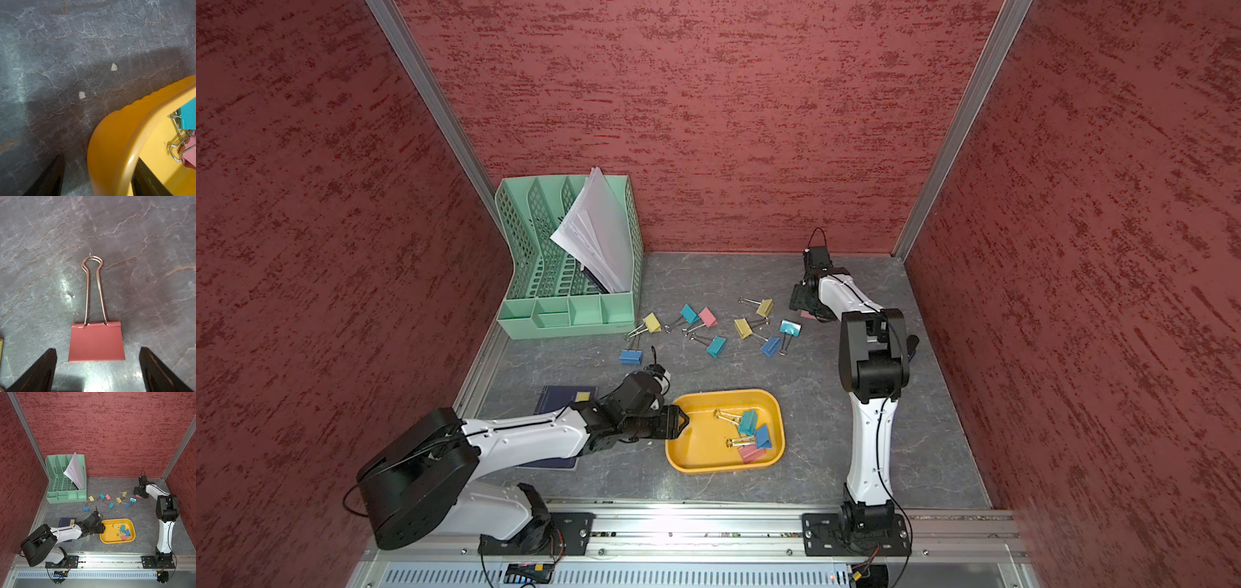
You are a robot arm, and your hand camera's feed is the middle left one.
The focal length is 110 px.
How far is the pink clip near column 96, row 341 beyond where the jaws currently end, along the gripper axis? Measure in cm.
1.1
